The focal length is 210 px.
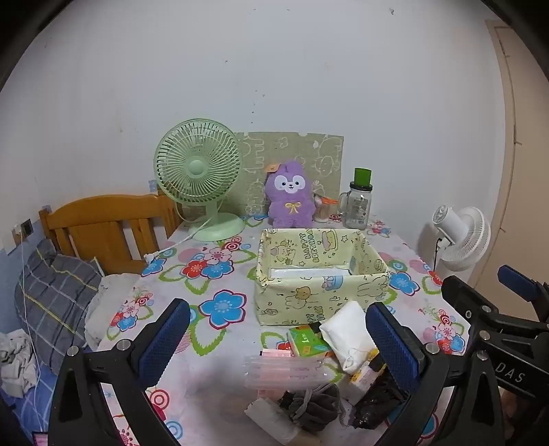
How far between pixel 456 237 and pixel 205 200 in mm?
903

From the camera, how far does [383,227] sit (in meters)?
0.648

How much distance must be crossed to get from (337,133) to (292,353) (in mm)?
650

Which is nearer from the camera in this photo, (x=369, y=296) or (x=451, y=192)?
(x=369, y=296)

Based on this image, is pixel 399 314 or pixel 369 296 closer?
pixel 369 296

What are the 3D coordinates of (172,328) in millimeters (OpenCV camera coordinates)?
(-48, 41, 82)

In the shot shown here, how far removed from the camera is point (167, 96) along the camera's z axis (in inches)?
20.23

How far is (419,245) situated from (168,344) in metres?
1.056

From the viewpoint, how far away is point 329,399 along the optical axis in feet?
0.587

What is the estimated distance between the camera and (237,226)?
618mm

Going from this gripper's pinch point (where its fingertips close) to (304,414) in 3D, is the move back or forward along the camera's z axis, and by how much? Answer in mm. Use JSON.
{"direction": "forward", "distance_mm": 34}

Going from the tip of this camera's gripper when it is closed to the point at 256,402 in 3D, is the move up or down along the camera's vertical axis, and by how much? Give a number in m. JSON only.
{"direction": "down", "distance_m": 0.150}

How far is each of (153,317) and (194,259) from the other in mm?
194

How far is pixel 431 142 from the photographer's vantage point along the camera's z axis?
623 millimetres

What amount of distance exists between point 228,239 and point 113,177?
555 millimetres

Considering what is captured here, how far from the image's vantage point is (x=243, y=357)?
264 mm

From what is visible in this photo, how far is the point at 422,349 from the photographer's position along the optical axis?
0.199 feet

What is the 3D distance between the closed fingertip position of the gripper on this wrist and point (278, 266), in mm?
299

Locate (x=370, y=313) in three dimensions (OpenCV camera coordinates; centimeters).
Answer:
(4.9, 3.9, 9.8)

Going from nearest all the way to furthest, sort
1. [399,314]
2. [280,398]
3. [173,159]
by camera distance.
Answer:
1. [280,398]
2. [399,314]
3. [173,159]

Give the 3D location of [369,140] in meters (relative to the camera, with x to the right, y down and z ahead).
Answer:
(0.323, -0.349, 0.631)

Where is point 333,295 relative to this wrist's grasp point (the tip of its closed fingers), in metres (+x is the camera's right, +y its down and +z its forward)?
(0.080, 0.043, 0.151)

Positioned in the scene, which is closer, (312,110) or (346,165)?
(312,110)

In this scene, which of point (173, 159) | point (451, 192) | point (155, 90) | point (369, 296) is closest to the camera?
point (369, 296)

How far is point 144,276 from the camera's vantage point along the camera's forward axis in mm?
412

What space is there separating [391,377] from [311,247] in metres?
0.282

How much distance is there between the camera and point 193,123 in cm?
39.4
